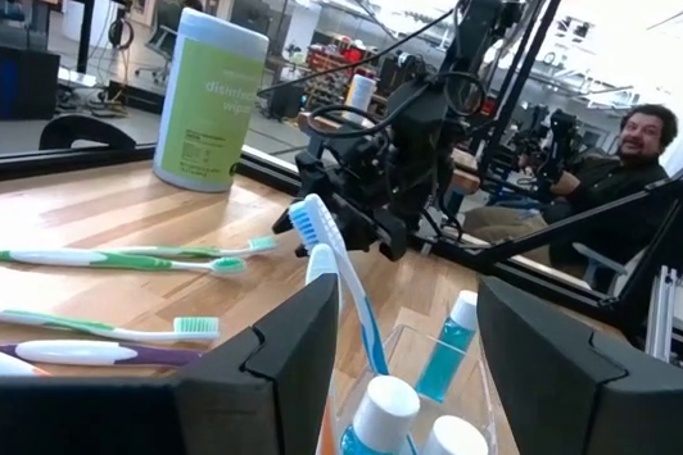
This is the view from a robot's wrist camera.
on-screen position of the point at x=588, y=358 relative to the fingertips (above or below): Below
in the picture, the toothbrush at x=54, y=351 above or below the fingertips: Below
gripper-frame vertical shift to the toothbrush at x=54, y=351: 11 centimeters down
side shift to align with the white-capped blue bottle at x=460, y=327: 6 centimeters right
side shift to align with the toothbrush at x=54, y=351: 22 centimeters left
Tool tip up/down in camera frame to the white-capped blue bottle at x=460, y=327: Down
